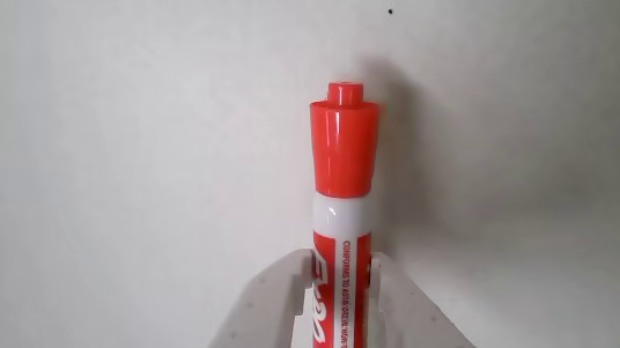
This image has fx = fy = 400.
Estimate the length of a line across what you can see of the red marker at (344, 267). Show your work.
Actual size ~ 2.0 cm
Opposite edges: (314, 267), (368, 267)
Size in pixels = 368 - 314 = 54 px
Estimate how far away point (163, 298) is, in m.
0.181
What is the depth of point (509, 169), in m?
0.138
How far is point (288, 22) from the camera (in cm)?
12.5
